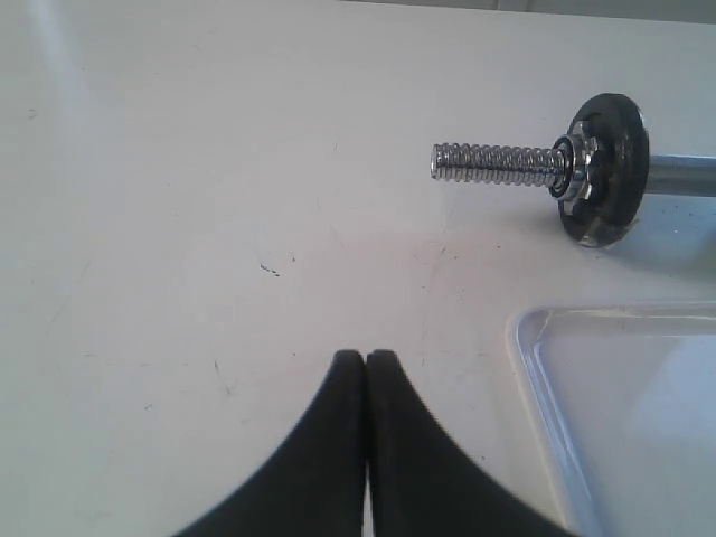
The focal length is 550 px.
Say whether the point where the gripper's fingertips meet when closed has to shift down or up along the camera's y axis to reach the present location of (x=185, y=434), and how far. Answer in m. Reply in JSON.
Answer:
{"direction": "down", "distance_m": 0.051}

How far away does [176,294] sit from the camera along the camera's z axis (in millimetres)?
301

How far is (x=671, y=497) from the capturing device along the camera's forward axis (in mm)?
236

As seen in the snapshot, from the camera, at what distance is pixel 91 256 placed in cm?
31.8

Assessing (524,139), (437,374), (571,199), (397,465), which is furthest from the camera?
(524,139)

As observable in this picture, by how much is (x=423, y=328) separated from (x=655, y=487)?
0.124 meters

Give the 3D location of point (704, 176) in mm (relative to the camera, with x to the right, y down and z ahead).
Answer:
(209, -41, 334)

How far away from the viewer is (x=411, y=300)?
31.1cm

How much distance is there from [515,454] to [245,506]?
8.20 inches

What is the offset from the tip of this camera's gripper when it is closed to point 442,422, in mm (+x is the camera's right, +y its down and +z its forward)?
(38, 50, 135)

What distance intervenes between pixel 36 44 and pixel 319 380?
45.8 cm

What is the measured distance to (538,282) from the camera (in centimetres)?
32.9

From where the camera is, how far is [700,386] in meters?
0.280

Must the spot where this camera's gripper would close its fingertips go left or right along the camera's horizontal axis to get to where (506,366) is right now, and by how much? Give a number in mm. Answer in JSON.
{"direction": "right", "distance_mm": 75}

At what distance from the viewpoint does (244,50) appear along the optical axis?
537 mm

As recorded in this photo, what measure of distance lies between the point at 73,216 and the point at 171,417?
0.164 m

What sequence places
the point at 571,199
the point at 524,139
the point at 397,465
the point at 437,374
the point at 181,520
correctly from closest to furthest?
1. the point at 397,465
2. the point at 181,520
3. the point at 437,374
4. the point at 571,199
5. the point at 524,139

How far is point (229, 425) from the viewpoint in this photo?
246 mm

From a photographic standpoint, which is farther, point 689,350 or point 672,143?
point 672,143

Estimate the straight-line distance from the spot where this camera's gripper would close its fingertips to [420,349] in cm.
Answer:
17.0

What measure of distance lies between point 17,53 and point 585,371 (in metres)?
0.538

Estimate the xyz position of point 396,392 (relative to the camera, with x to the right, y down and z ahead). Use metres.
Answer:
(0.007, 0.026, 0.097)

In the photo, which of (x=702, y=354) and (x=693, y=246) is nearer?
(x=702, y=354)

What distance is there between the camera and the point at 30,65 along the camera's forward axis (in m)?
0.490

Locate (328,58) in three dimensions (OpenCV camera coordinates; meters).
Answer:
(-0.027, -0.180, 0.538)

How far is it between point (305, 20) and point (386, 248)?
1.197ft
